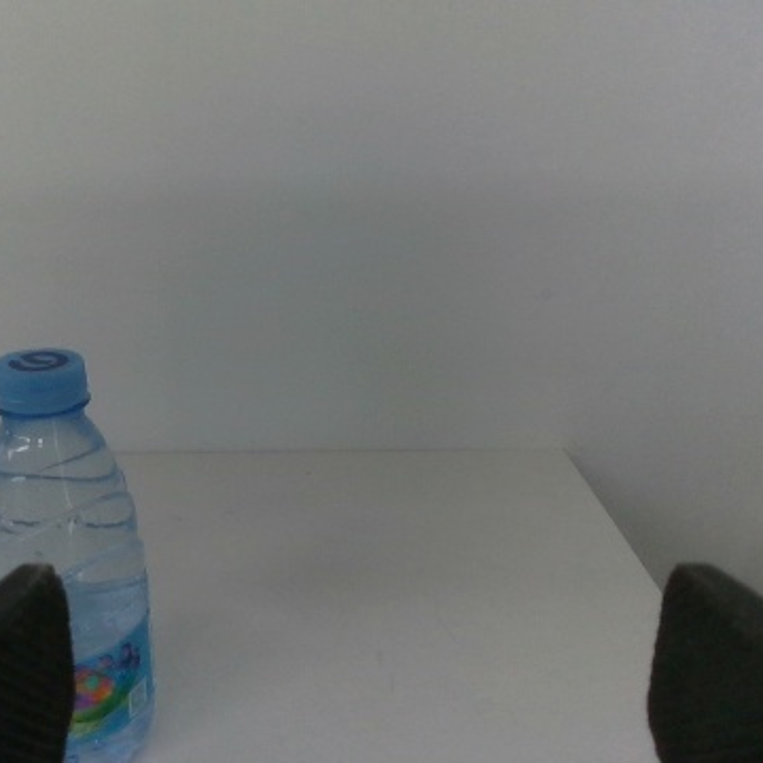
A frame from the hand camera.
<question>Is the bottle rightward of where the gripper currently is? (yes/no)</question>
<answer>no</answer>
<question>How far forward is the bottle, measured from the fingertips along where the gripper points? Spell it out.</question>
<answer>nineteen centimetres</answer>
